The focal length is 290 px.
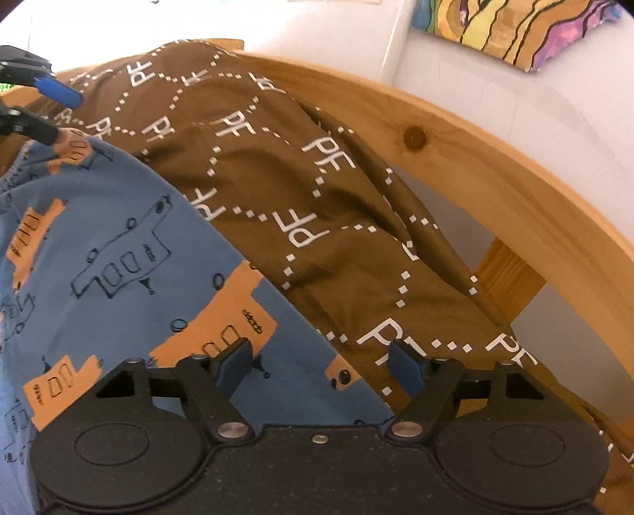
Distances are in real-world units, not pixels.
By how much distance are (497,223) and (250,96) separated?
223mm

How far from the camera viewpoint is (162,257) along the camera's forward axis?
17.1cm

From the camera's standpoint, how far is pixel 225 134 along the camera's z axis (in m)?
0.203

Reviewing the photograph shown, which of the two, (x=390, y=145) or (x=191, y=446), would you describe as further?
(x=390, y=145)

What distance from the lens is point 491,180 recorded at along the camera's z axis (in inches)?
6.58

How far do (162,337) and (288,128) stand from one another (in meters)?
0.174

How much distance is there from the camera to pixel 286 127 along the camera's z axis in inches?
8.32

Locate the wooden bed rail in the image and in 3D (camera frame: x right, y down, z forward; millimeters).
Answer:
(455, 158), at (95, -81, 182)

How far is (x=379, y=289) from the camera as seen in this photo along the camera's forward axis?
0.187m

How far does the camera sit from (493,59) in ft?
0.563

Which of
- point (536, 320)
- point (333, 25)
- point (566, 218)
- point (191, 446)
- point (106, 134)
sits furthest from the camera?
point (333, 25)

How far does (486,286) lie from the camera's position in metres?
0.191

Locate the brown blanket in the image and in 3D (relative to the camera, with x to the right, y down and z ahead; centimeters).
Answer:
[277, 166], at (-3.1, -7.7, 20.0)

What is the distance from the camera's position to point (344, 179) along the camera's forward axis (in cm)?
20.2

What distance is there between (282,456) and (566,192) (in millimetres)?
202

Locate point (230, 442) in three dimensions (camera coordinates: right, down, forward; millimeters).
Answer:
(-18, 34, 51)

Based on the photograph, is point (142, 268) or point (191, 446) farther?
point (142, 268)

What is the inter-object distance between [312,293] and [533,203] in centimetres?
15.8

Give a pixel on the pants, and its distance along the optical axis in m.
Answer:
(119,253), 0.167 m

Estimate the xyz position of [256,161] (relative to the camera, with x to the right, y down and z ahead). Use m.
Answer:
(-0.046, -0.081, 0.200)
